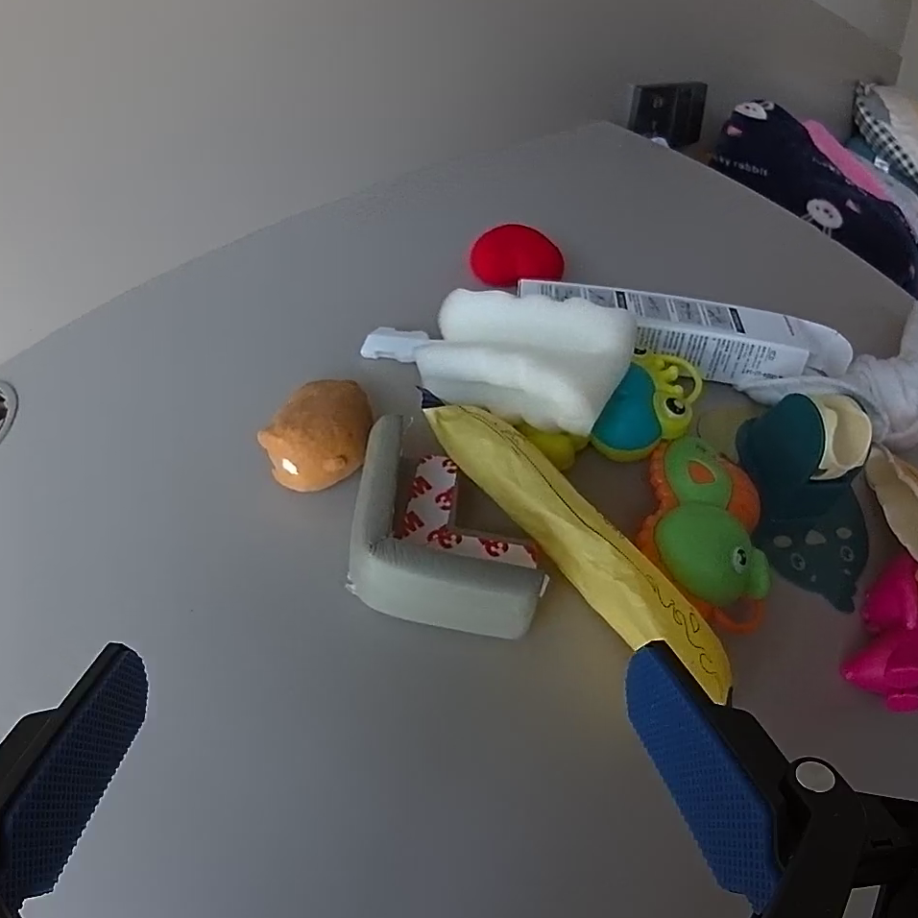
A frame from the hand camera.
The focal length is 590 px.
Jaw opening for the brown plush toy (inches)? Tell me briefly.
It's about 1.6 in across.

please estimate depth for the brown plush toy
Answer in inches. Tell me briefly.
Estimated at 7.9 in.

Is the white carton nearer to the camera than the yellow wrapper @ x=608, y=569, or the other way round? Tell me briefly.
The yellow wrapper is in front.

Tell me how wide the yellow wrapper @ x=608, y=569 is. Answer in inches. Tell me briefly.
Close to 0.8 in.

